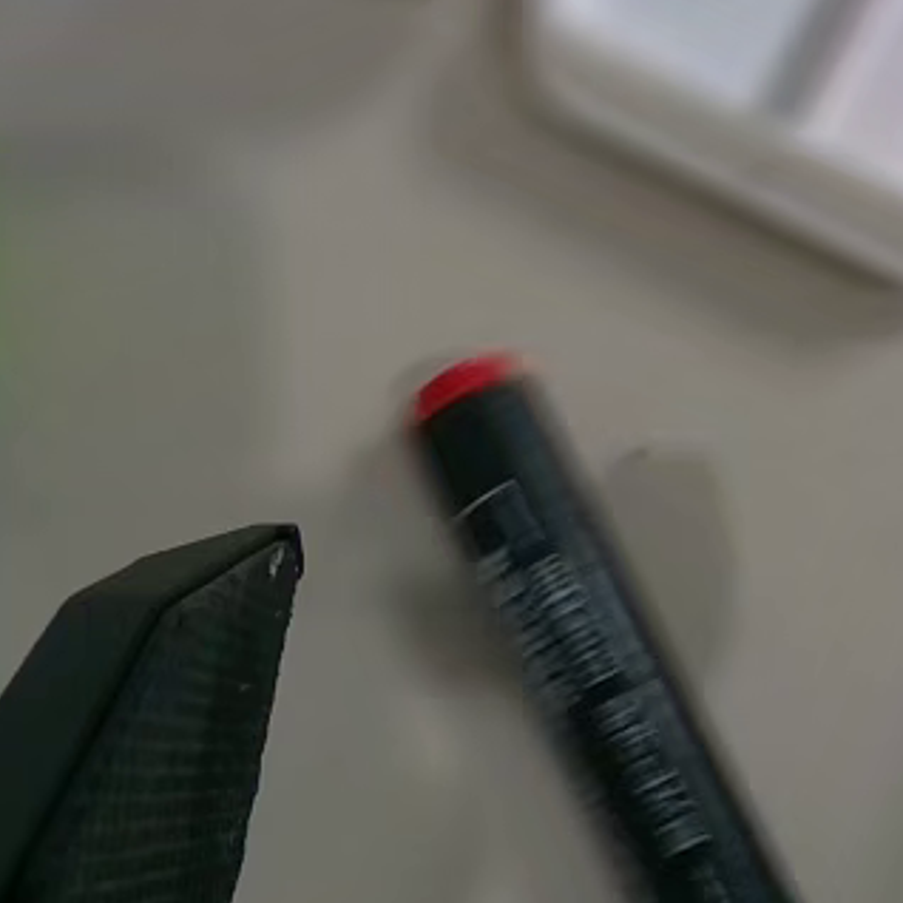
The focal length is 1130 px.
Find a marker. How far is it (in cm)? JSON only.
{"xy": [614, 756], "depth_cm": 13.4}
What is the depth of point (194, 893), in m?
0.077
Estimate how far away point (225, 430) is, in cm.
14.7
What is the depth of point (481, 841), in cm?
13.4
